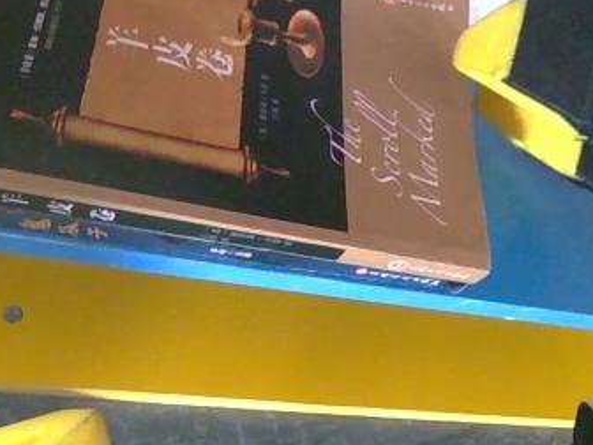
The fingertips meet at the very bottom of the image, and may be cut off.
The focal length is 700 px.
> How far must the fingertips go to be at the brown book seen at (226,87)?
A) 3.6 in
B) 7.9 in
B) 7.9 in
